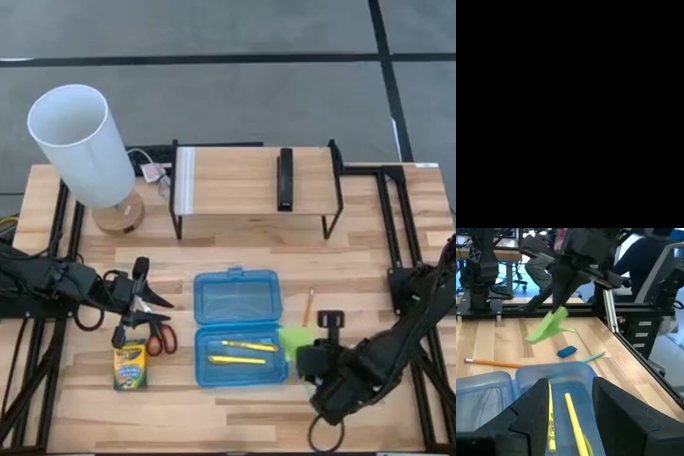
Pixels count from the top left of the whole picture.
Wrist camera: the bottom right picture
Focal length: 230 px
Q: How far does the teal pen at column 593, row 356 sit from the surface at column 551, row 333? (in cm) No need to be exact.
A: 17 centimetres
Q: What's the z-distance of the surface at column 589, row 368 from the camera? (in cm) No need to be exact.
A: 42 centimetres
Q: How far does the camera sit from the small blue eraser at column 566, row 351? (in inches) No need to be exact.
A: 21 inches
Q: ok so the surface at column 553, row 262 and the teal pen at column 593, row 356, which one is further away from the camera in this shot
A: the teal pen at column 593, row 356
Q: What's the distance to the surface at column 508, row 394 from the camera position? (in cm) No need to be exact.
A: 37 centimetres
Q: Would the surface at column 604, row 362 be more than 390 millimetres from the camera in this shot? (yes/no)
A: yes
